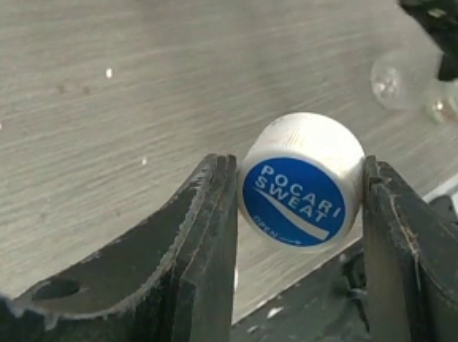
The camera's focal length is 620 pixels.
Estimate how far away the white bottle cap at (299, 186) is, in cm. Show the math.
Actual size ≈ 3.1 cm
Endpoints: (295, 246), (306, 114)
Size in pixels = √((306 − 295)² + (246 − 114)²) = 132 px
Distance = focal length × actual size ÷ size in pixels = 620 × 3.1 ÷ 132 = 14.6 cm
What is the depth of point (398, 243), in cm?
9.2
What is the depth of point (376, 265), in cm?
11.6
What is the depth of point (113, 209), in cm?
38.5
